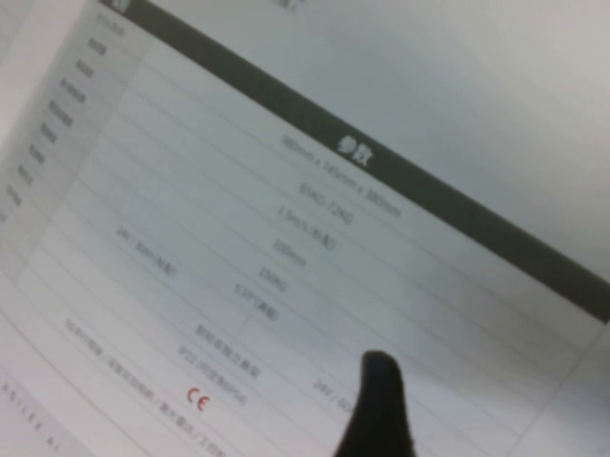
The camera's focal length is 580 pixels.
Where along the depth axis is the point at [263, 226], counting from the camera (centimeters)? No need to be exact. 16
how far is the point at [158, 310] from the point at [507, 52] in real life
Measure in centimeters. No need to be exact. 12
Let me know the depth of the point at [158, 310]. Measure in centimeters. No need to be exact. 17
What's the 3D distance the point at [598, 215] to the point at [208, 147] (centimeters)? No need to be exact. 10
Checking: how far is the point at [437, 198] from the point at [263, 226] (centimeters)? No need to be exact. 5
